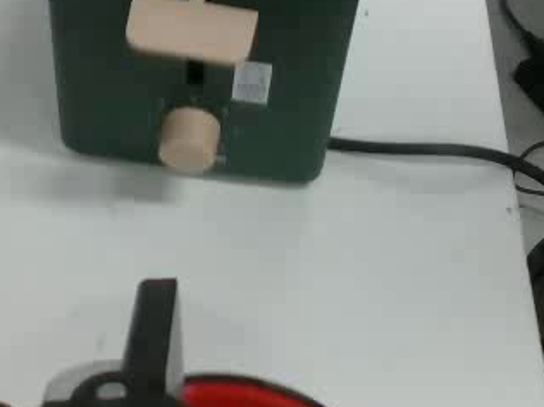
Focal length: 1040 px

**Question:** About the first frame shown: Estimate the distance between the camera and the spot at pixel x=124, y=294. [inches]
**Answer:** ~19 inches.

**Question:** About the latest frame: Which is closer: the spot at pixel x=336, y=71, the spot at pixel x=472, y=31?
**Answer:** The spot at pixel x=336, y=71.

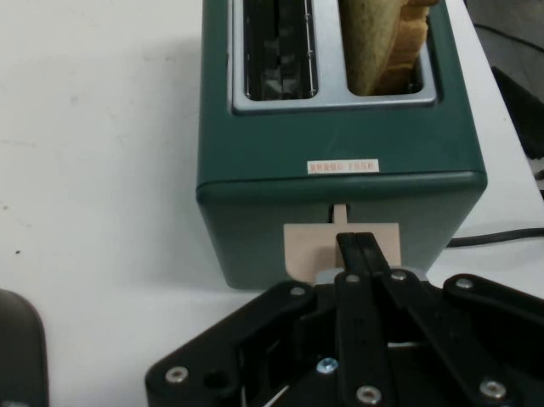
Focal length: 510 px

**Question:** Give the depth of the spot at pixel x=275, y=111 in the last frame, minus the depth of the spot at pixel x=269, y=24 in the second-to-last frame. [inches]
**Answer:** -8 inches.

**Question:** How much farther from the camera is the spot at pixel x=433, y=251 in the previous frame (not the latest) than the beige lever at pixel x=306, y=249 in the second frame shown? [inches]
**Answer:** 12 inches.

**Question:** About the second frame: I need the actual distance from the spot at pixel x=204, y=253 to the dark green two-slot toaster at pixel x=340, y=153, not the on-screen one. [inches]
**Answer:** ~7 inches.

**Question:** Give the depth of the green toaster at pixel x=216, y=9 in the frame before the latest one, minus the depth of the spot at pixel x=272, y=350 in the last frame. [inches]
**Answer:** 11 inches.

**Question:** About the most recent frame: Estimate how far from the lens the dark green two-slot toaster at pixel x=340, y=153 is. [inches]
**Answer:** ~9 inches.

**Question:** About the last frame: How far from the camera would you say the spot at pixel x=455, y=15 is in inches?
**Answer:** ~18 inches.

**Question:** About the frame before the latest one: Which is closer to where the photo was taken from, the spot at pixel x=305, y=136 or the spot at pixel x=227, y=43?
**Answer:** The spot at pixel x=227, y=43.

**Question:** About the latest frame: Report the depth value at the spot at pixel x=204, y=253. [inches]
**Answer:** ~15 inches.

